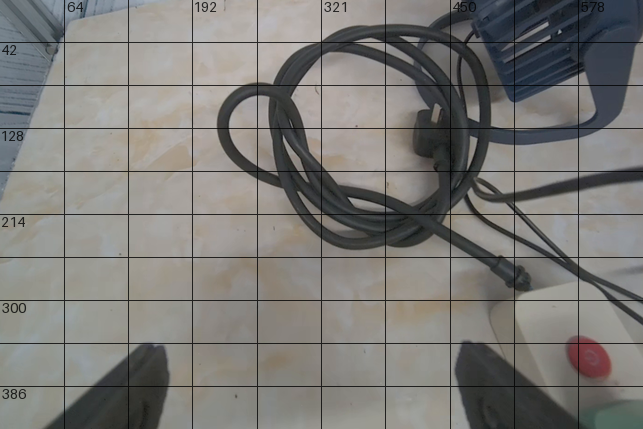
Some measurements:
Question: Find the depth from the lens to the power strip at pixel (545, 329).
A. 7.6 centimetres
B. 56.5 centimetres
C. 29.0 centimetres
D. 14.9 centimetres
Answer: D

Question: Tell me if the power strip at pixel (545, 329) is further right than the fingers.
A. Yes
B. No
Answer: A

